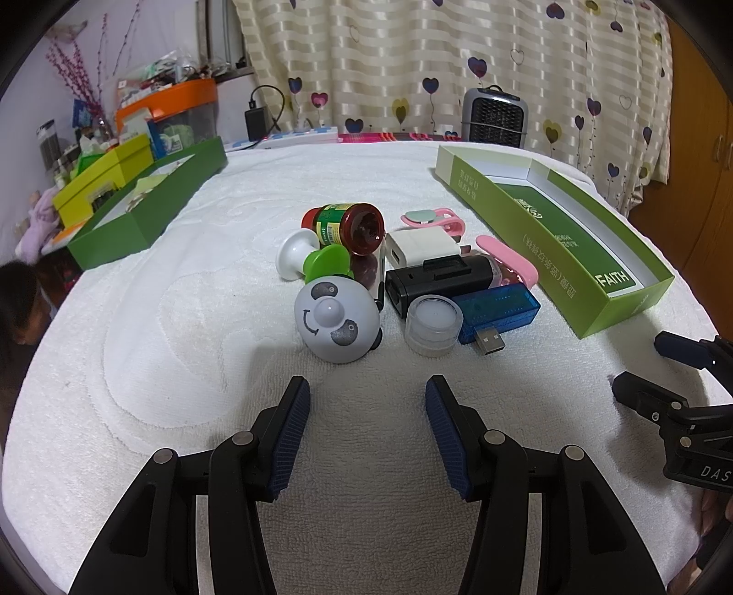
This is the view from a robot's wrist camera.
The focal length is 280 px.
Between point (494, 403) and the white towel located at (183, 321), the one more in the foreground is point (494, 403).
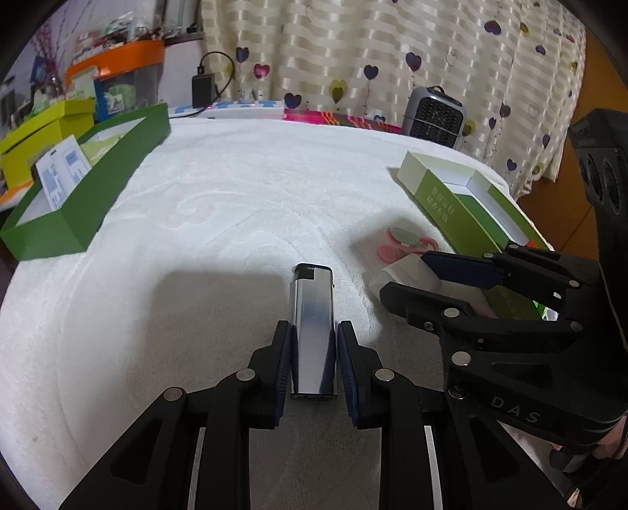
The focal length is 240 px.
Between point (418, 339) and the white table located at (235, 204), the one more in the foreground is point (418, 339).
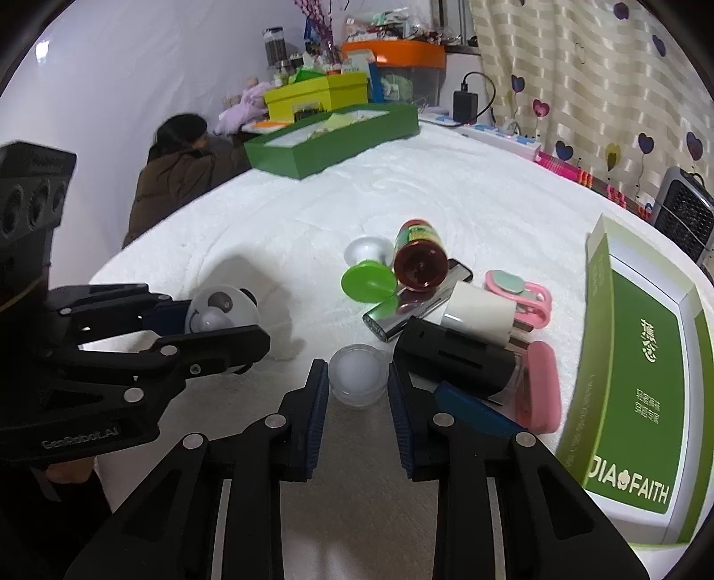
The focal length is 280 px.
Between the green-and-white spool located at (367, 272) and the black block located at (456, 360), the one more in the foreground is the black block.
